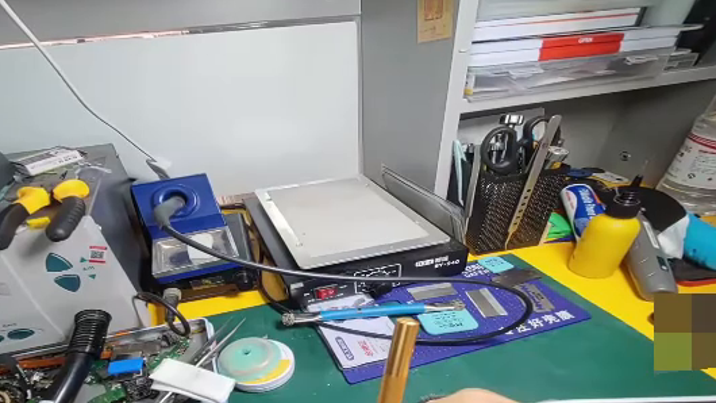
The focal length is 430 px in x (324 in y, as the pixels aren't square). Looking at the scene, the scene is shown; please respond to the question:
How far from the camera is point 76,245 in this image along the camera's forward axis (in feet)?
0.831

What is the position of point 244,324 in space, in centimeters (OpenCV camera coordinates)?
(-9.1, 12.8, 31.8)

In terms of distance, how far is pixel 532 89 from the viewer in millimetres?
417

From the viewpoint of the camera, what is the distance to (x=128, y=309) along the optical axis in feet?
0.941

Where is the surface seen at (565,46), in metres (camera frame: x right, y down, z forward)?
(0.161, -0.156, 0.397)

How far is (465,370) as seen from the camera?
0.281 meters

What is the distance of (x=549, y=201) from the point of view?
414mm

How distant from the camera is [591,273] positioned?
0.387 meters

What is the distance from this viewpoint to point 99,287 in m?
0.271

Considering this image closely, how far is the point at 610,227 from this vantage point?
0.366 m

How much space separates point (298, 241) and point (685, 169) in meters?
0.412

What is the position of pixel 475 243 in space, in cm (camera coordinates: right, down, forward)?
(10.8, 5.5, 41.5)

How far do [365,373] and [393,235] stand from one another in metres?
0.149

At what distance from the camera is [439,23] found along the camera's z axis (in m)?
0.377
